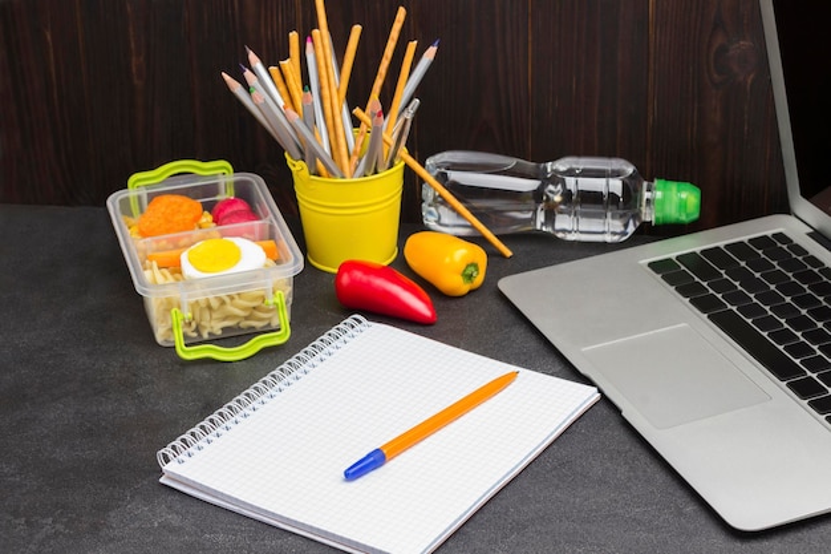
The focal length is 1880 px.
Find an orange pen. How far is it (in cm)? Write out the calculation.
Location: (428, 427)
Edges: (345, 477), (518, 372)
Apparent size = √((518 − 345)² + (477 − 372)²) = 202 px
True size ≈ 12.5 cm
Depth = focal length × true size ÷ apparent size = 1880 × 12.5 ÷ 202 = 116.3 cm
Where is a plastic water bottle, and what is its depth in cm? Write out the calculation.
Location: (552, 195)
Edges: (422, 190), (698, 203)
Apparent size = √((698 − 422)² + (203 − 190)²) = 276 px
True size ≈ 21.0 cm
Depth = focal length × true size ÷ apparent size = 1880 × 21.0 ÷ 276 = 143.0 cm
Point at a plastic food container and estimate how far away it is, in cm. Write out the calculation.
Location: (218, 291)
Edges: (157, 169), (258, 350)
Apparent size = √((258 − 157)² + (350 − 169)²) = 207 px
True size ≈ 14.2 cm
Depth = focal length × true size ÷ apparent size = 1880 × 14.2 ÷ 207 = 129.0 cm
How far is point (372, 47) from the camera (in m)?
1.428
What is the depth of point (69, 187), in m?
1.508
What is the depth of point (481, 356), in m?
1.257
